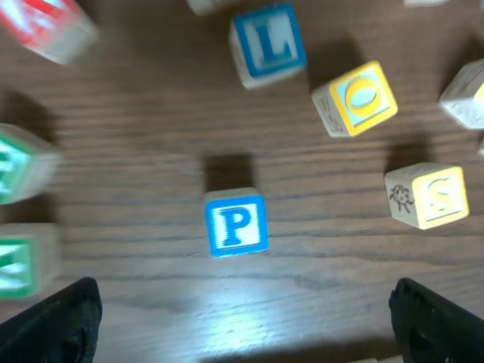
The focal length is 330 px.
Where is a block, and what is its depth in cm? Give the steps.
Pixel: (354, 101)
Edge pixels: (342, 76), (369, 128)
Apparent size = √((369 - 342)² + (128 - 76)²) = 59 px
Actual size ≈ 3.0 cm
Depth = focal length × actual size / apparent size = 330 × 3.0 / 59 = 16.8 cm
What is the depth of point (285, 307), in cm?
21.1
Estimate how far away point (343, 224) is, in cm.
20.8
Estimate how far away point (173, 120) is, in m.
0.188
